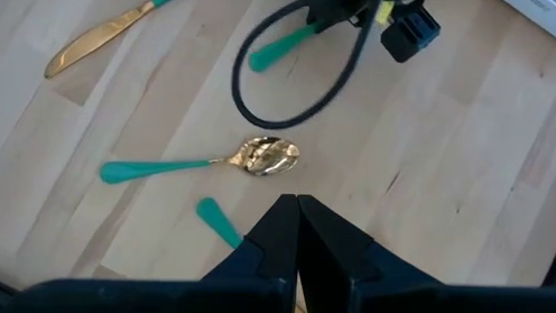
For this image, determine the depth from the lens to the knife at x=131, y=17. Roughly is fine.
The distance from the camera to the knife at x=131, y=17 is 363mm.
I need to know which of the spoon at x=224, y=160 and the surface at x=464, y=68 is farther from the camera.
Of the spoon at x=224, y=160 and the surface at x=464, y=68, the more remote from the camera is the surface at x=464, y=68.
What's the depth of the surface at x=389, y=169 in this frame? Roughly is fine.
The surface at x=389, y=169 has a depth from the camera of 421mm.
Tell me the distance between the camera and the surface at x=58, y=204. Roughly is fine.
The surface at x=58, y=204 has a depth from the camera of 350mm.
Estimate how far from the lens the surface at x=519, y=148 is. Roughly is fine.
The distance between the lens and the surface at x=519, y=148 is 456mm.
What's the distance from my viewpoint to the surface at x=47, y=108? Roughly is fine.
The image puts the surface at x=47, y=108 at a depth of 348mm.
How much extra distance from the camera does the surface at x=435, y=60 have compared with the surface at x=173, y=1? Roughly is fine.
From the viewpoint, the surface at x=435, y=60 is farther than the surface at x=173, y=1 by approximately 61mm.
